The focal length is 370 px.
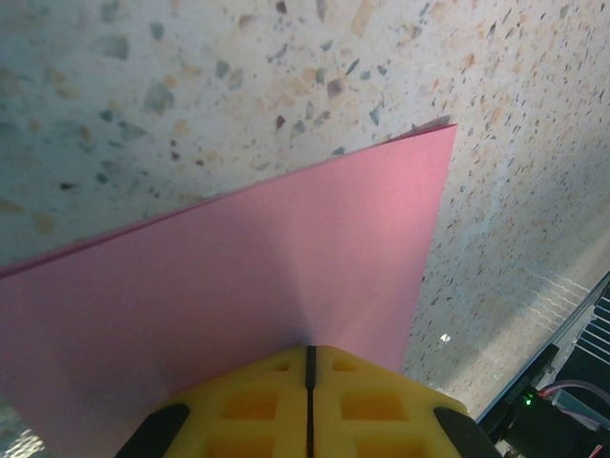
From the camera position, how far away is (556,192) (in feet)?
0.56

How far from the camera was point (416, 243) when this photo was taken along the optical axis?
0.338 feet

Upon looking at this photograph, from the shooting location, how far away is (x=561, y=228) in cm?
21.3

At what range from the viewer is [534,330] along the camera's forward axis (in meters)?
0.32

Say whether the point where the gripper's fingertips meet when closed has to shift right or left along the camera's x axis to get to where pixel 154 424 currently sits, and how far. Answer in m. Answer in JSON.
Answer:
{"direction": "left", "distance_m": 0.025}

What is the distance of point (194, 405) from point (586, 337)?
0.76 m

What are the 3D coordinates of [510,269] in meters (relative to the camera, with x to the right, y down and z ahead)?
(0.101, 0.020, 0.182)

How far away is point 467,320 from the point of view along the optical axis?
17.3 cm

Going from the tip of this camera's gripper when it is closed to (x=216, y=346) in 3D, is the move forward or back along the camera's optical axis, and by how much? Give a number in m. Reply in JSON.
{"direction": "back", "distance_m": 0.022}

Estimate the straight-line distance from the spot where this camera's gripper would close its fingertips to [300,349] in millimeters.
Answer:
11

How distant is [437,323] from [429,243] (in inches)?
2.16

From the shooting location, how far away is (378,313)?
109 mm

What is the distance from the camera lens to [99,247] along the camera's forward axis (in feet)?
0.16

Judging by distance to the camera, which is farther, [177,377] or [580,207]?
[580,207]

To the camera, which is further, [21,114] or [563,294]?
[563,294]

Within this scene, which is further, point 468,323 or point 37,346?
point 468,323

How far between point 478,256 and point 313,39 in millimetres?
117

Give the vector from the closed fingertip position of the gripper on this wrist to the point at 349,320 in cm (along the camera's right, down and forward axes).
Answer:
(1.1, -1.0, 0.6)

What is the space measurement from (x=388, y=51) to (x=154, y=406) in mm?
77

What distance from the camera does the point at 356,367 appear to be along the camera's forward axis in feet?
0.25

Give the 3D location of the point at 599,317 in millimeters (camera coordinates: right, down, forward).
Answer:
(477, 144, 595)

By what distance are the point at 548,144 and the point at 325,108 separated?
0.379 ft

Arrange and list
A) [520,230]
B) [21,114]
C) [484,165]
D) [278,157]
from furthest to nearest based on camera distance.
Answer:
[520,230] → [484,165] → [278,157] → [21,114]

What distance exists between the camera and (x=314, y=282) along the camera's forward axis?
0.08m

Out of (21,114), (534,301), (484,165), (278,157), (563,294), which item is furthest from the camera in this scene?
(563,294)

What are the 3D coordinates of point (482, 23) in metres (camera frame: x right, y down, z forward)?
(0.038, -0.044, 0.079)

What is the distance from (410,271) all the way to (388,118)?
0.05 m
